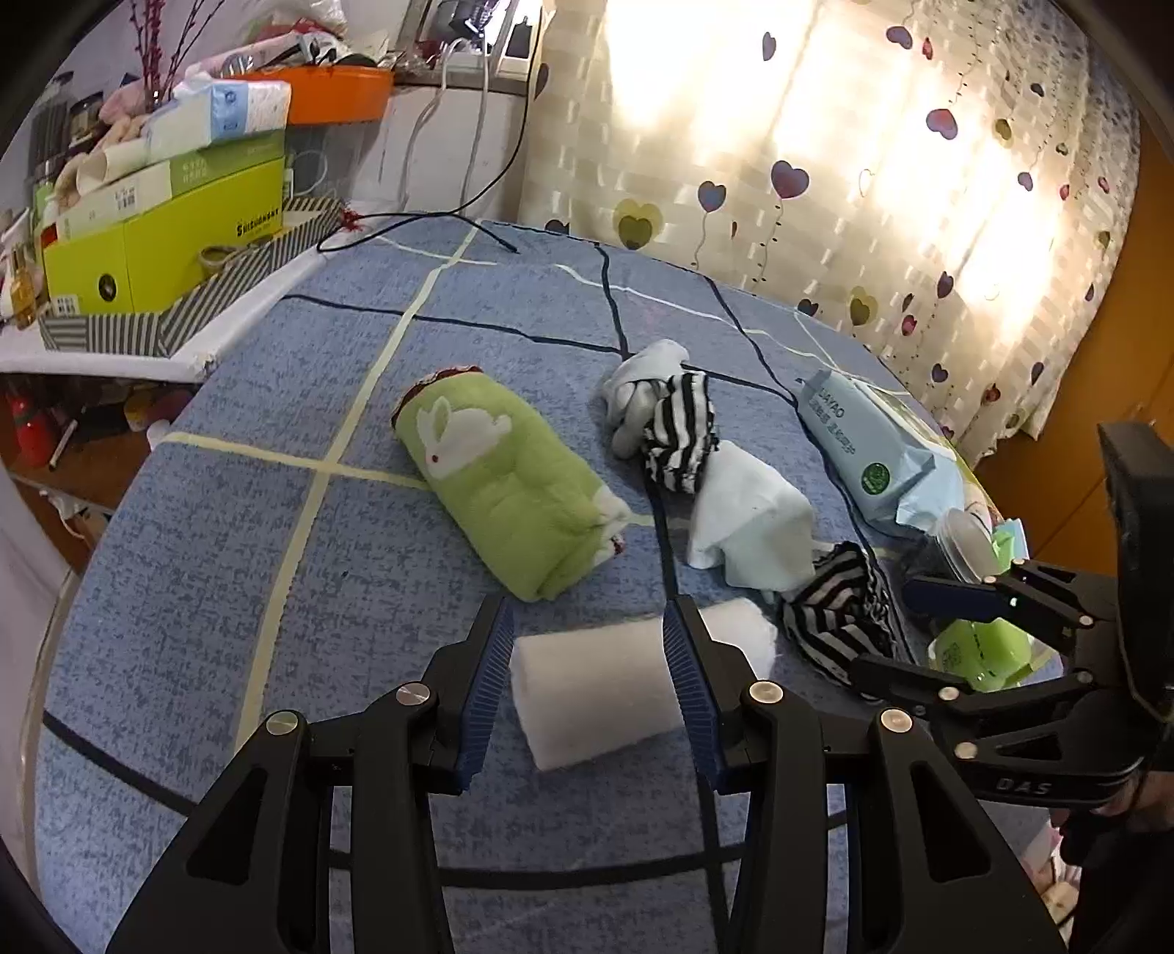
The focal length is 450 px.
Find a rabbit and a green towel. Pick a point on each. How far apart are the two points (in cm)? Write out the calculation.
Rabbit: pixel (454, 439), depth: about 18.4 cm
Green towel: pixel (527, 501), depth: about 17.2 cm
Gap across the image: about 4.2 cm
Depth gap = 18.4 - 17.2 = 1.2 cm
Distance = sqrt(gap across the image^2 + depth gap^2) = sqrt(4.2^2 + 1.2^2) = 4.4 cm
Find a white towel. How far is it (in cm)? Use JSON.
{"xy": [752, 521], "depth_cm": 19.3}
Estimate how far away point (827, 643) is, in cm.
18.8
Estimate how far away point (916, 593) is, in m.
0.177
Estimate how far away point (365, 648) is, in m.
0.140
